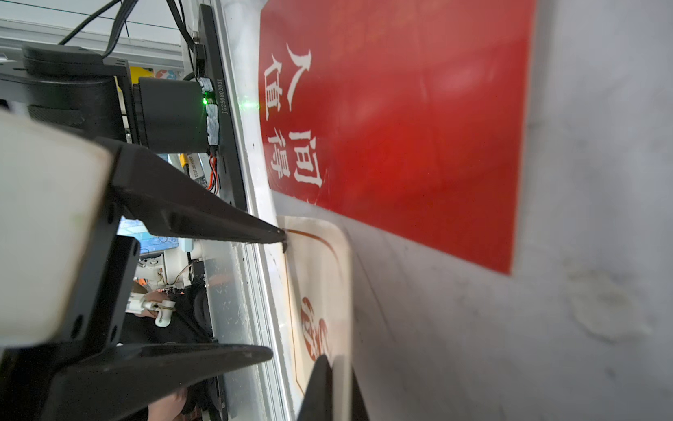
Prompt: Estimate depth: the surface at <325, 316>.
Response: 0.115 m

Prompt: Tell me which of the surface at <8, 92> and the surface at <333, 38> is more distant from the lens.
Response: the surface at <8, 92>

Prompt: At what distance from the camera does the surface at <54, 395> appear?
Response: 0.080 m

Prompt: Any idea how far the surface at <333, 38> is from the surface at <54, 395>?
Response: 0.132 m

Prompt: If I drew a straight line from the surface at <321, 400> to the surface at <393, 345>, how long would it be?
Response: 0.024 m

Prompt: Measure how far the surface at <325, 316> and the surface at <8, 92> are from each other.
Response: 0.245 m

